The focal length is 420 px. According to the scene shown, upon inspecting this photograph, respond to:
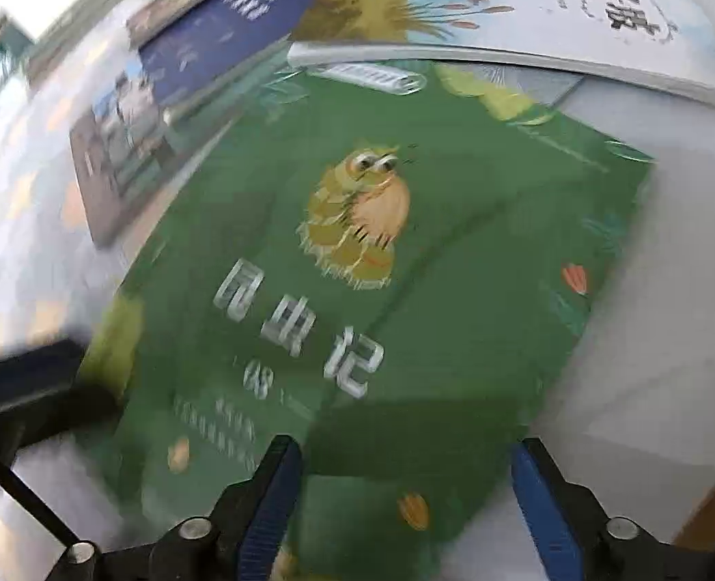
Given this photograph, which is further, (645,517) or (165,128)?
(165,128)

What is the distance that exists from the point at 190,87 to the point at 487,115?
0.506ft

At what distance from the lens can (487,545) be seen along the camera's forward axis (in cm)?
9.9

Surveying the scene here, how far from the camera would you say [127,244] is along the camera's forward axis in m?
0.176

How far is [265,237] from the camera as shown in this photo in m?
0.144

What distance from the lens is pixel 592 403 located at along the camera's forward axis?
4.05 inches

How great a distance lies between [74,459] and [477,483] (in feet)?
0.575

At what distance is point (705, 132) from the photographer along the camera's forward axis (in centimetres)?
11.6

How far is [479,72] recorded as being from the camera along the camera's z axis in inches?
5.74

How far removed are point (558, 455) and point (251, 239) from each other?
0.122 m

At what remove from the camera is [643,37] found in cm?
13.3

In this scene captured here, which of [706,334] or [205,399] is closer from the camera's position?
[706,334]

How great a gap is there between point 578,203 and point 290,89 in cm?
12.7

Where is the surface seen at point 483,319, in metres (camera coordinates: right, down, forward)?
(0.036, 0.008, 0.115)

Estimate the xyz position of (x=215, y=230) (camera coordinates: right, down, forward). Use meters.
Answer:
(-0.054, -0.023, 0.153)

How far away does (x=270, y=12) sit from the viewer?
20.1cm

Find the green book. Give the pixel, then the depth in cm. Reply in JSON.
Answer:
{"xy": [384, 291], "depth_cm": 12.6}

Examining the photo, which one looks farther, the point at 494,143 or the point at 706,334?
the point at 494,143
